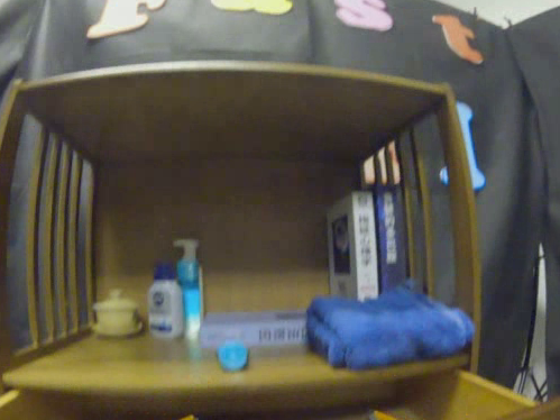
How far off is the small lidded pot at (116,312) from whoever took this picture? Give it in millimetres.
Close to 528 mm.
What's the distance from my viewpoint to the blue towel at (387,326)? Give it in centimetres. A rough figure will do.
It's roughly 34 cm from the lens.
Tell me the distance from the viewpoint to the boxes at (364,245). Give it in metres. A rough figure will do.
It's roughly 0.54 m from the lens.
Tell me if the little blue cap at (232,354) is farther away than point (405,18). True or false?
False
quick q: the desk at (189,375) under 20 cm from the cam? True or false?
False
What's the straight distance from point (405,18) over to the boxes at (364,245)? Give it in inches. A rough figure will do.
I'd say 43 in.
